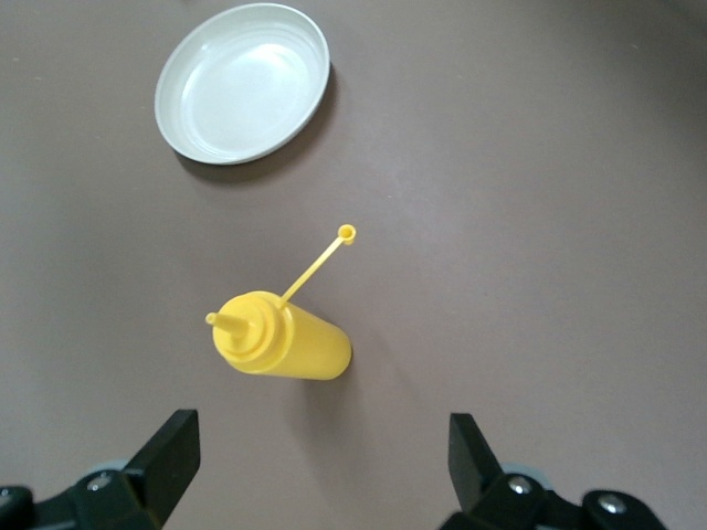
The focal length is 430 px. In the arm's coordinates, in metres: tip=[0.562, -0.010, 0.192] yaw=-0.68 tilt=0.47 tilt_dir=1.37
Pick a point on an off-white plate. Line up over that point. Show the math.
Off-white plate: at (241, 85)
Spot straight below the gripper: (396, 408)
Gap right in the picture ≈ -0.155 m
Gap up in the picture ≈ 0.339 m
Picture right, in the arm's axes = (cos(yaw), sin(yaw)) = (cos(-0.68), sin(-0.68)) = (0.778, -0.629)
Picture up, in the arm's axes = (-sin(yaw), cos(yaw)) = (0.629, 0.778)
Move = gap right * picture right + gap up * picture up = -0.155 * (0.778, -0.629) + 0.339 * (0.629, 0.778) = (0.093, 0.361) m
New position = tip + move = (0.562, -0.010) + (0.093, 0.361) = (0.655, 0.351) m
Distance to move = sqrt(0.093^2 + 0.361^2) = 0.373 m
Lined up before moving (within 0.02 m)? 0.373 >= 0.02, so no
